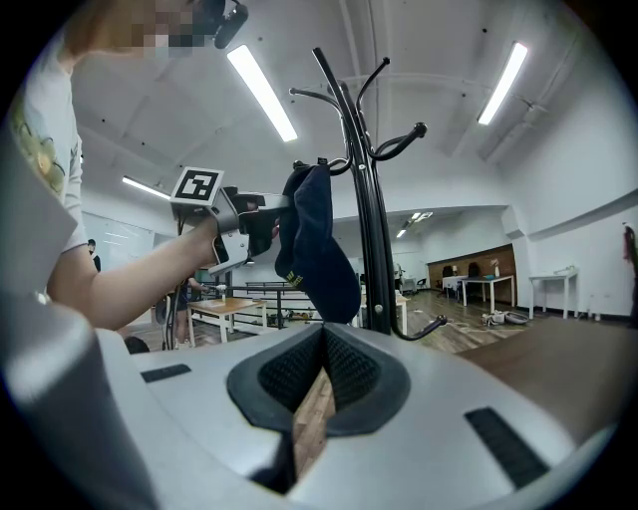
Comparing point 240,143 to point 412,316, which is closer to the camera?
point 240,143

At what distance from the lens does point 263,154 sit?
2.335 metres

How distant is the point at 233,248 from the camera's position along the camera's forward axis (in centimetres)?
18.6

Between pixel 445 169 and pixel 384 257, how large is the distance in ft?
10.733

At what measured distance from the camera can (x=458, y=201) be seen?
2089 mm

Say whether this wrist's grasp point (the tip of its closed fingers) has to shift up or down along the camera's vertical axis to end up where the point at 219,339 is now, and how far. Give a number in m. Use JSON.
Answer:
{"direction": "down", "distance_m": 1.632}

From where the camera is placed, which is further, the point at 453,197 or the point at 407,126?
the point at 453,197

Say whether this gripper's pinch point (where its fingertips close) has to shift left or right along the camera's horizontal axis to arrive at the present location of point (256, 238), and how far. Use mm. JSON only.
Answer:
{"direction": "left", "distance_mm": 105}

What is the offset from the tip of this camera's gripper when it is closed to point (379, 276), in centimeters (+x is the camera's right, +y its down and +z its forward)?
(9.6, -1.5, 11.9)

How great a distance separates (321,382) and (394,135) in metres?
3.607

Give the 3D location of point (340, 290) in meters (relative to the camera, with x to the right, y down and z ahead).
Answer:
(0.026, 0.053, 0.205)

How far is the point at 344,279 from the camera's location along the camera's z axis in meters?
0.204

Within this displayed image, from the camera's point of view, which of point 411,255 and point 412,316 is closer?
point 412,316

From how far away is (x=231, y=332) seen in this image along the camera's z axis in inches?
99.79

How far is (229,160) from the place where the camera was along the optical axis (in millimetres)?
2314

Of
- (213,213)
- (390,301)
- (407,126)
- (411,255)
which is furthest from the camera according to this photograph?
(411,255)

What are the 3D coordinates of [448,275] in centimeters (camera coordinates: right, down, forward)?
(418.4, 76.6, 411.6)

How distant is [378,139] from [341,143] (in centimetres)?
64.0

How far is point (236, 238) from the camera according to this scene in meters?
0.191

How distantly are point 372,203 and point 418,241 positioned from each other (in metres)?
5.822

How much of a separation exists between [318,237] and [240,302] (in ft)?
8.653

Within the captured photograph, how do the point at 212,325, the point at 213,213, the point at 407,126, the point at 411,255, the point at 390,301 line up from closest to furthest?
the point at 213,213
the point at 390,301
the point at 407,126
the point at 212,325
the point at 411,255

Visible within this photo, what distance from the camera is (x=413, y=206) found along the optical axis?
2304 mm

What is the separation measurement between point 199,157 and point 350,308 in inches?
138.29

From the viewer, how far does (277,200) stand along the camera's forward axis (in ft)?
0.772

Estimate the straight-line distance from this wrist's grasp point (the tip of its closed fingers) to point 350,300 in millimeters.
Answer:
112

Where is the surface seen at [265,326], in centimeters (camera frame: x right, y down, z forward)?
(-100.5, 131.8, 243.1)
